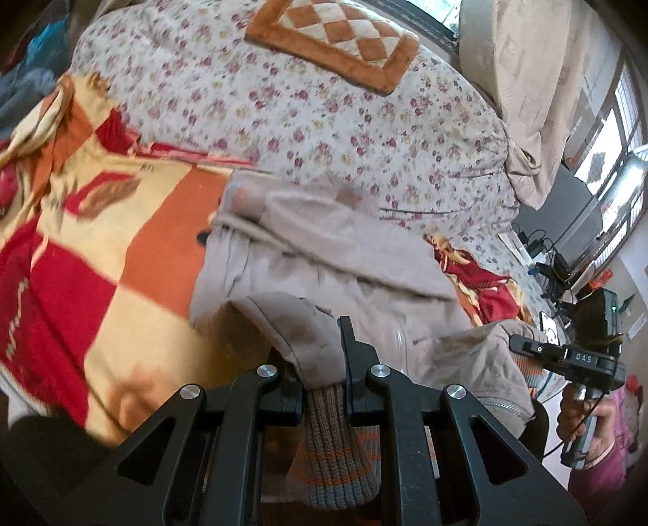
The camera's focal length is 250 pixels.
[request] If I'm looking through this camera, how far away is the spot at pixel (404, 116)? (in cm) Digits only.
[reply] 54.9
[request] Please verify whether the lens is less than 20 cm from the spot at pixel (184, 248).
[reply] no
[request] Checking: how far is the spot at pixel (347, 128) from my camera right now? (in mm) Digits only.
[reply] 529
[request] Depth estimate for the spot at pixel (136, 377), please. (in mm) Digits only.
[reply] 157
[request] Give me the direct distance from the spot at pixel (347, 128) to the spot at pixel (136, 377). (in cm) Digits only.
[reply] 60.6
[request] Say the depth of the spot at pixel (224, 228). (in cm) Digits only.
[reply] 29.5
